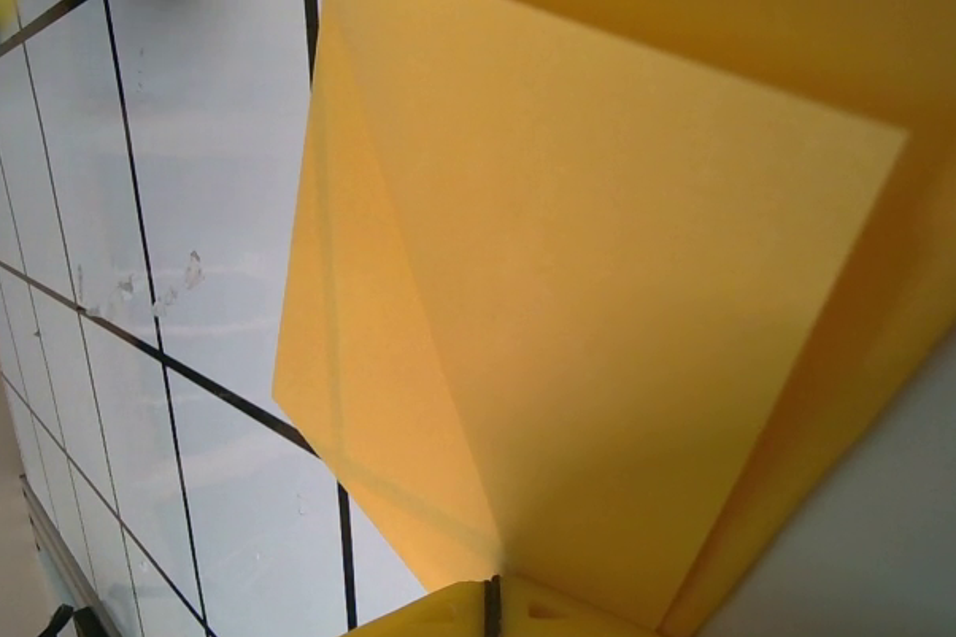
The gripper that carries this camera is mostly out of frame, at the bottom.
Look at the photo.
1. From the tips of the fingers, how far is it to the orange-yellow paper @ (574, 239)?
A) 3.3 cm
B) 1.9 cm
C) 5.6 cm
C
